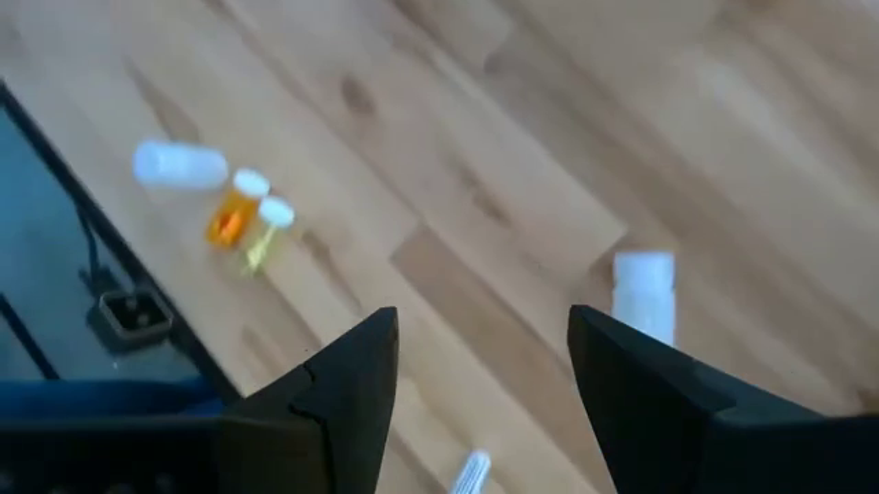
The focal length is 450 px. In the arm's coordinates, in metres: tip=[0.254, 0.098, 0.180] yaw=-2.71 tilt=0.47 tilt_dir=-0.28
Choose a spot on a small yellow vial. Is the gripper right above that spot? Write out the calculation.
Small yellow vial: pixel (234, 217)
Where the gripper would land: (574, 260)
Error right in the image ≈ -0.263 m
Error up in the image ≈ 0.029 m
Image right, in the arm's axes = (cos(yaw), sin(yaw)) = (cos(-2.71), sin(-2.71)) = (-0.908, -0.418)
Image up, in the arm's axes = (-sin(yaw), cos(yaw)) = (0.418, -0.908)
Move = error right × image right + error up × image up = -0.263 × (-0.908, -0.418) + 0.029 × (0.418, -0.908) = (0.251, 0.084) m
New position = tip + move = (0.254, 0.098) + (0.251, 0.084) = (0.505, 0.182) m
Distance to move = √(0.251² + 0.084²) = 0.265 m
Lined up (within 0.02 m)? 0.265 ≥ 0.02, so no
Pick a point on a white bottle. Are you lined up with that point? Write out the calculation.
White bottle: pixel (181, 165)
Where the gripper would land: (574, 260)
Error right in the image ≈ -0.273 m
Error up in the image ≈ 0.066 m
Image right, in the arm's axes = (cos(yaw), sin(yaw)) = (cos(-2.71), sin(-2.71)) = (-0.908, -0.418)
Image up, in the arm's axes = (-sin(yaw), cos(yaw)) = (0.418, -0.908)
Move = error right × image right + error up × image up = -0.273 × (-0.908, -0.418) + 0.066 × (0.418, -0.908) = (0.275, 0.054) m
New position = tip + move = (0.254, 0.098) + (0.275, 0.054) = (0.529, 0.152) m
Distance to move = √(0.275² + 0.054²) = 0.280 m
Lined up (within 0.02 m)? 0.280 ≥ 0.02, so no
